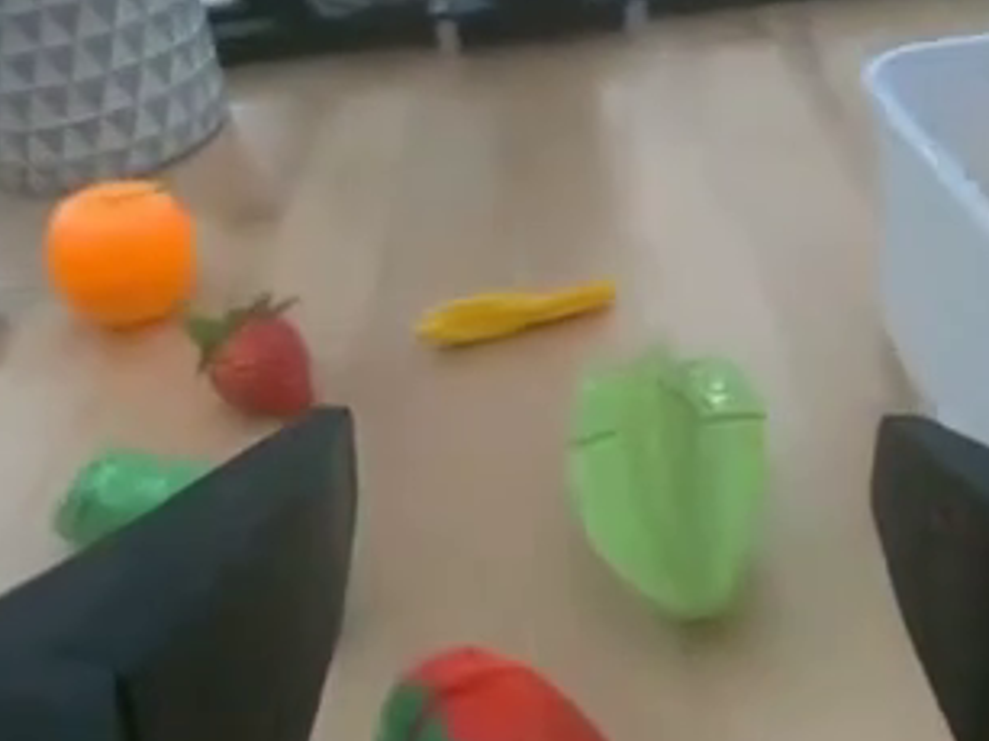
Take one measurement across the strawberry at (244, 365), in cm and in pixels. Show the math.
Actual size ≈ 3.2 cm
Endpoints: (208, 376), (307, 348)
Size in the image = √((307 − 208)² + (376 − 348)²) = 103 px
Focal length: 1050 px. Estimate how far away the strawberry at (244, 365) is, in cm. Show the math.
Distance from the camera = focal length × actual size ÷ size in the image = 1050 × 3.2 ÷ 103 = 32.6 cm
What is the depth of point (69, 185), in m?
0.499
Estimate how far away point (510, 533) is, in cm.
28.2
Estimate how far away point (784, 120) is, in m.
0.475
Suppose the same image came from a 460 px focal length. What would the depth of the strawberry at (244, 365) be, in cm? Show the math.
Distance from the camera = focal length × actual size ÷ size in the image = 460 × 3.2 ÷ 103 = 14.3 cm
